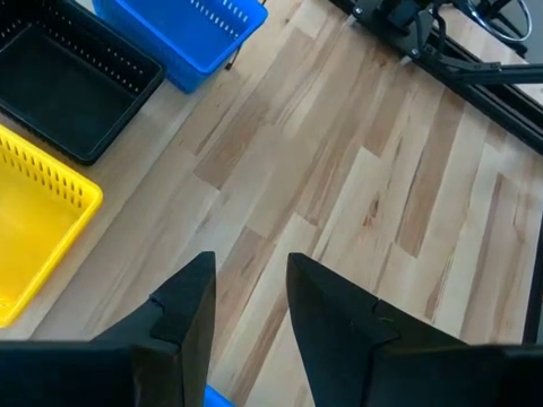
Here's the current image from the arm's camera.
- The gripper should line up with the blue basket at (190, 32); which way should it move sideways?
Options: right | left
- left
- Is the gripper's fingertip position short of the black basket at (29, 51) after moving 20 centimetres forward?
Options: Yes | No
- Yes
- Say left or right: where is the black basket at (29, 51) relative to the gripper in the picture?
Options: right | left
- left
